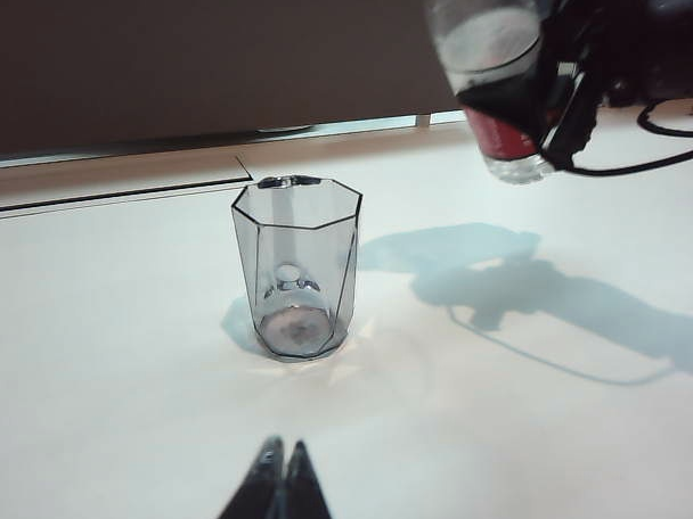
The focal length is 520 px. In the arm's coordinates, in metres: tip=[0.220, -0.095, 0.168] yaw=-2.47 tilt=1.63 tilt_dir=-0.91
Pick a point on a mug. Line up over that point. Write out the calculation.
Mug: pixel (295, 269)
Where the gripper would land: below the picture
Error right in the picture ≈ -0.017 m
Error up in the picture ≈ 0.200 m
Picture right, in the arm's axes = (cos(yaw), sin(yaw)) = (cos(-2.47), sin(-2.47)) = (-0.783, -0.622)
Picture up, in the arm's axes = (-sin(yaw), cos(yaw)) = (0.622, -0.783)
Move = error right · picture right + error up · picture up = -0.017 · (-0.783, -0.622) + 0.200 · (0.622, -0.783) = (0.138, -0.146) m
Goal = tip + move = (0.220, -0.095) + (0.138, -0.146) = (0.358, -0.241) m
Distance to move = √(0.138² + (-0.146)²) = 0.201 m
Lined up already (within 0.02 m)? 0.201 ≥ 0.02, so no
